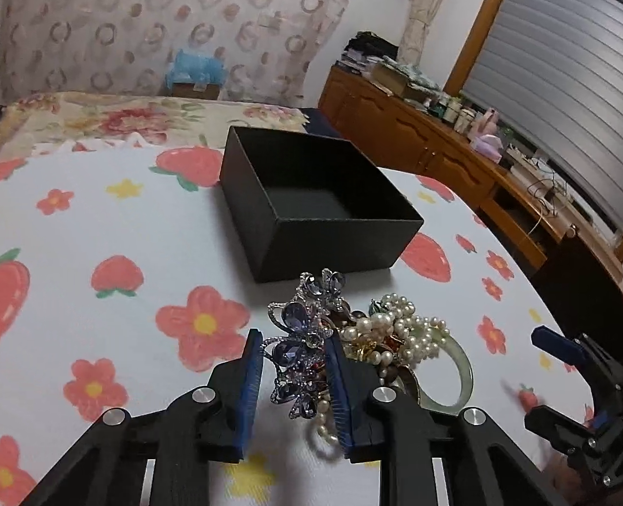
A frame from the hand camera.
Ranking the purple crystal hairpiece seen at column 302, row 346 and the spot at pixel column 523, row 153 by depth, the farther comes out as the spot at pixel column 523, row 153.
The spot at pixel column 130, row 66 appears at a camera distance of 53 in.
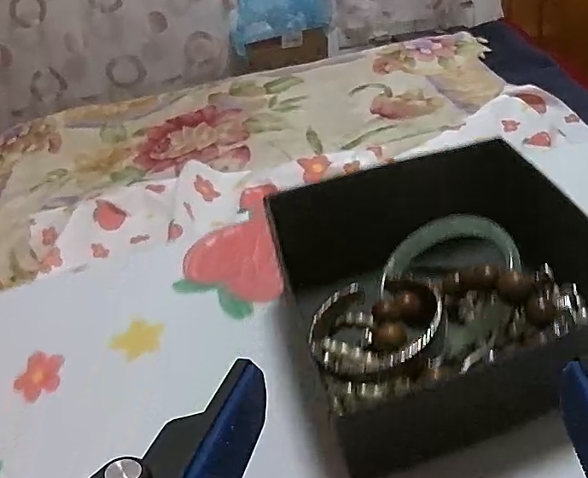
Ranking the spot at pixel column 221, row 223 and the spot at pixel column 194, row 449 by depth, the farther comes out as the spot at pixel column 221, row 223.
The strawberry-print cloth seen at column 90, row 384 appears at a camera distance of 10 in.
